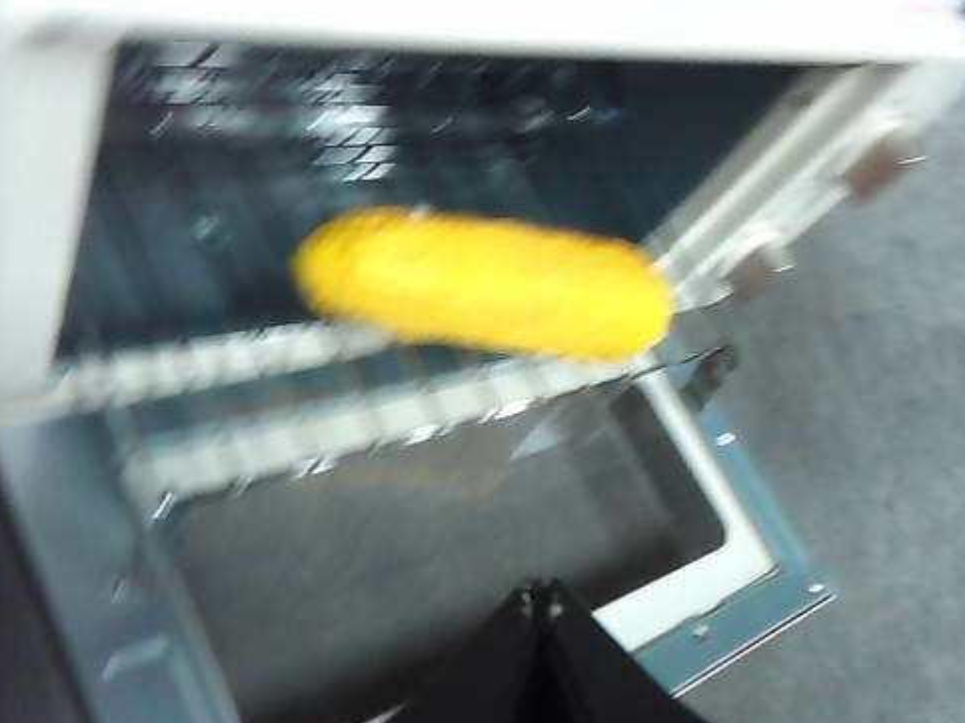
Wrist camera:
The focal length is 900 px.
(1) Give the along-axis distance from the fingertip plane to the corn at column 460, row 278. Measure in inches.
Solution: The gripper's remaining advance to be level with the corn at column 460, row 278 is 7.5 inches.
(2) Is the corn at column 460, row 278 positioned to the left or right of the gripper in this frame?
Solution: To line up with the corn at column 460, row 278, the gripper must shift left.
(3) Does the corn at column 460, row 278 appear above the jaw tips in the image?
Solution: Yes.
